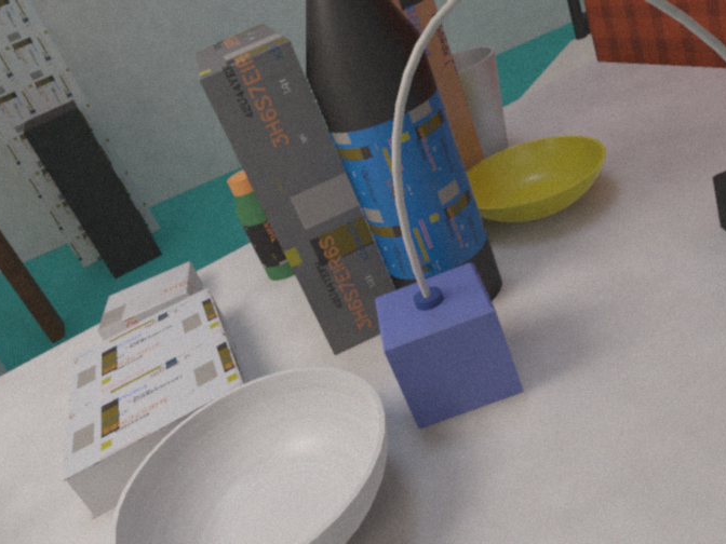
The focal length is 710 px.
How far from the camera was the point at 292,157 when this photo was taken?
0.453 meters

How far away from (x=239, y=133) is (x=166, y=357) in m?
0.189

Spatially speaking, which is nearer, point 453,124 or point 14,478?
point 14,478

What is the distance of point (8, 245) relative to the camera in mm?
2494

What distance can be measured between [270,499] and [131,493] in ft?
0.246

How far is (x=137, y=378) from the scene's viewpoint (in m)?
0.522

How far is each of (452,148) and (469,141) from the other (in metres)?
0.189

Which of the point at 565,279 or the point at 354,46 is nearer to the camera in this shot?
the point at 354,46

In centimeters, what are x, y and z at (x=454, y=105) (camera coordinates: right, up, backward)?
(8.0, 14.6, -62.2)

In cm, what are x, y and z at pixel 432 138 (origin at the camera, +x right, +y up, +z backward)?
(4.3, 8.3, -44.3)

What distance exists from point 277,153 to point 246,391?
149 mm

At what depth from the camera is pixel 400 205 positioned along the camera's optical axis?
36.6 centimetres

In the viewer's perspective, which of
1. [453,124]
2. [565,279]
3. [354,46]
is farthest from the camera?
[453,124]

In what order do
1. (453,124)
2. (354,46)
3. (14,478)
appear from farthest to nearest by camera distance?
(453,124)
(14,478)
(354,46)

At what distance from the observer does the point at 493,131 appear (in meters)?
0.711

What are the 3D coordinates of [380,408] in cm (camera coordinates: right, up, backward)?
(0.9, -7.0, -36.6)

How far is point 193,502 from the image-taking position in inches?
16.14

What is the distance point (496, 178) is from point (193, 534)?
1.303 ft

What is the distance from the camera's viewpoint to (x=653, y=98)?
27.68 inches

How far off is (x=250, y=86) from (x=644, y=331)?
27.5 centimetres

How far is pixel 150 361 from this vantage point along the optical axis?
21.20 inches

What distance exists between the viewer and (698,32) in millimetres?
339
